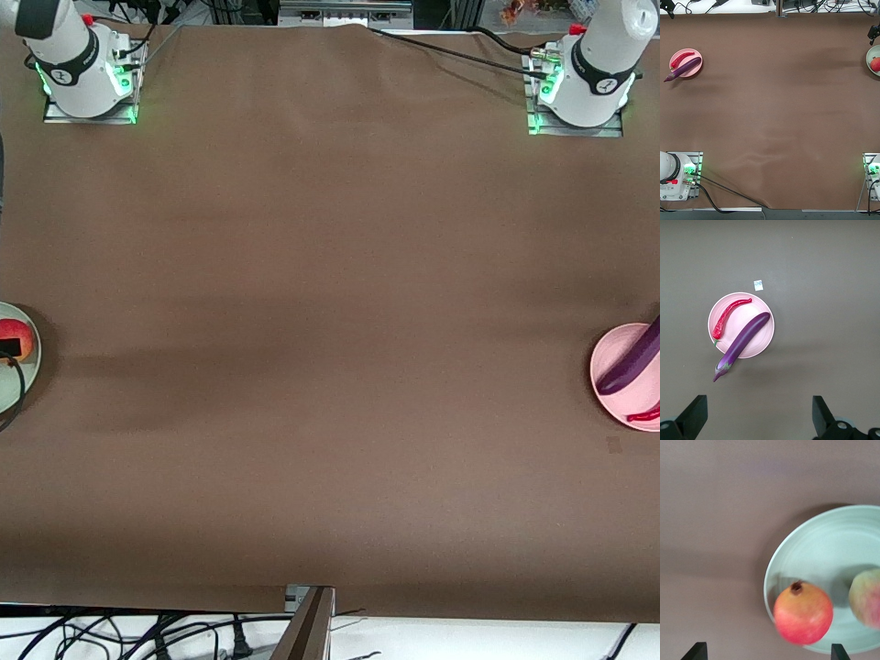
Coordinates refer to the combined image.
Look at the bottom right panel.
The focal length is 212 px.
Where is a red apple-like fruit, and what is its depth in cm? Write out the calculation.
Location: (802, 613)
Opposite edges: (776, 599), (829, 629)
Span in pixels = √((829 − 776)² + (629 − 599)²) = 61 px
Real span ≈ 7.1 cm
Distance from the camera = focal length × real span / span in pixels = 212 × 7.1 / 61 = 24.7 cm
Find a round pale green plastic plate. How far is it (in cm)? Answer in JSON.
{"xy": [838, 544], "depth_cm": 27.5}
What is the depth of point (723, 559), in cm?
28.8
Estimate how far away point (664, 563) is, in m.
0.291
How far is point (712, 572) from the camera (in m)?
0.296
